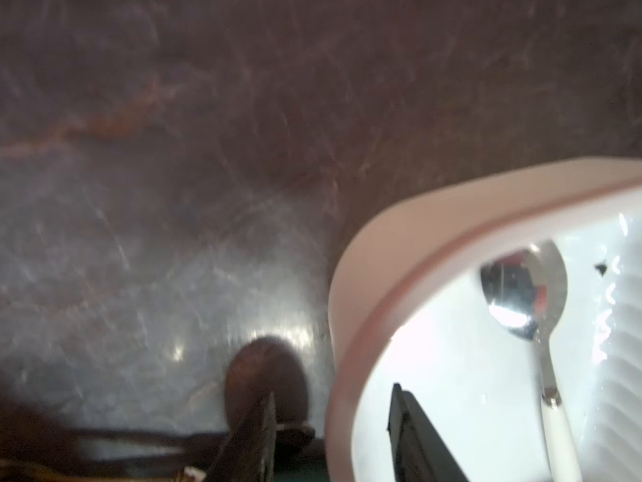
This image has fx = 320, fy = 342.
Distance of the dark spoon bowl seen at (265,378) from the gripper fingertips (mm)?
57

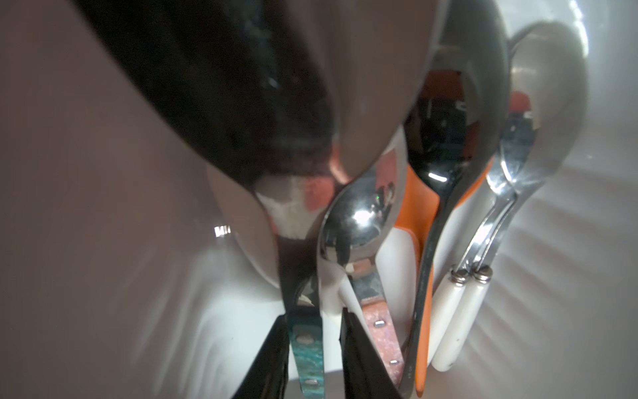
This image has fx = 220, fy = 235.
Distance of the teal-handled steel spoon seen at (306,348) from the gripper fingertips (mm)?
9

